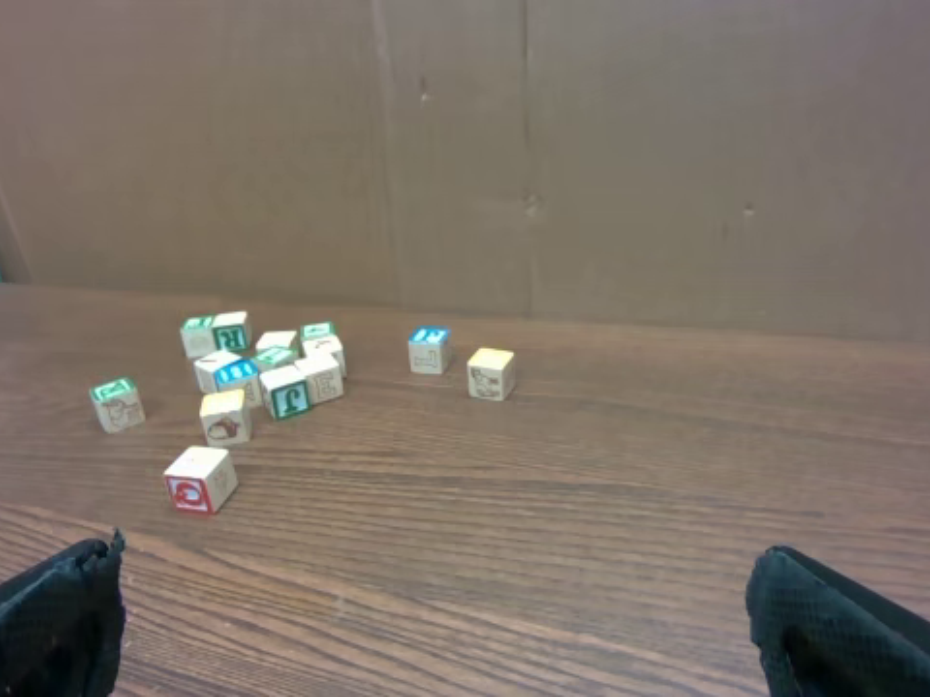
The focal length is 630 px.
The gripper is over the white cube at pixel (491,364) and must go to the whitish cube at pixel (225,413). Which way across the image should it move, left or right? left
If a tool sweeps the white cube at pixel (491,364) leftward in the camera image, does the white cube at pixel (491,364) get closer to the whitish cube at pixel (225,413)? yes
